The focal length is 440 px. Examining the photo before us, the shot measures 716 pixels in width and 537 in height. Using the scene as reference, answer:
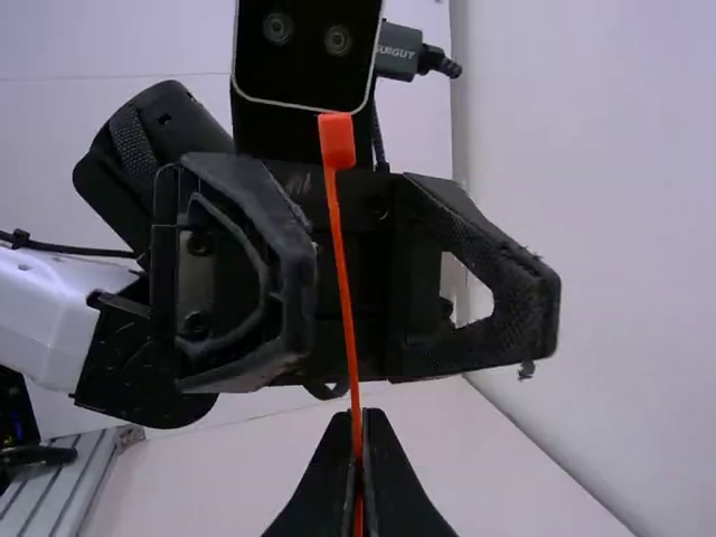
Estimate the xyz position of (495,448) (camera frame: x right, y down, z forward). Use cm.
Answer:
(21.5, 27.6, 69.1)

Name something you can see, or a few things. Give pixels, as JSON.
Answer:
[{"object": "strap", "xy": [341, 291]}]

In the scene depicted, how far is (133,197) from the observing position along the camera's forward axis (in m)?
0.20

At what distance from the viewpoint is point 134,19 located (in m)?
0.62

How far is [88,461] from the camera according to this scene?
0.67 metres

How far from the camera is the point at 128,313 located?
20.3cm

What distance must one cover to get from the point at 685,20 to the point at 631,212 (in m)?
0.19

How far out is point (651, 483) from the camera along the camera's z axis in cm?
51.4

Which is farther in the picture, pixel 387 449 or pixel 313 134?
pixel 313 134

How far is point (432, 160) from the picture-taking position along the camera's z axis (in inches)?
31.31

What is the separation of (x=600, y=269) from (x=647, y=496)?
27.9cm

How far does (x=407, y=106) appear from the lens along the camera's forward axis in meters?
0.76

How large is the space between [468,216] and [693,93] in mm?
456

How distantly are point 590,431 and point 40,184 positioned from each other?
34.00 inches

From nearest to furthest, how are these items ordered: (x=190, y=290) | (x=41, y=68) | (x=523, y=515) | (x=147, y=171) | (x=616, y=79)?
(x=190, y=290)
(x=147, y=171)
(x=616, y=79)
(x=523, y=515)
(x=41, y=68)

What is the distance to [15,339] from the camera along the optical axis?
203 mm

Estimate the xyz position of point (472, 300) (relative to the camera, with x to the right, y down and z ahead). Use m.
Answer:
(0.223, 0.053, 0.867)

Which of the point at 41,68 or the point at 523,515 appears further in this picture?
the point at 41,68
